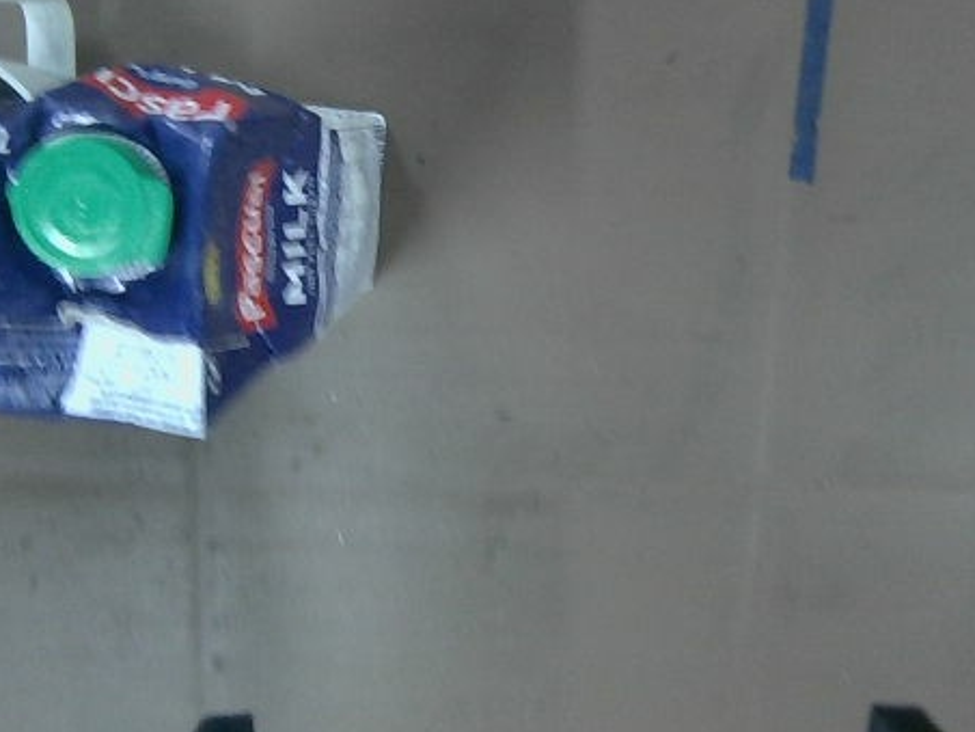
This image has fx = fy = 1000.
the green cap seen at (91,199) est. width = 31 mm
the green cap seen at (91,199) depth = 196 mm
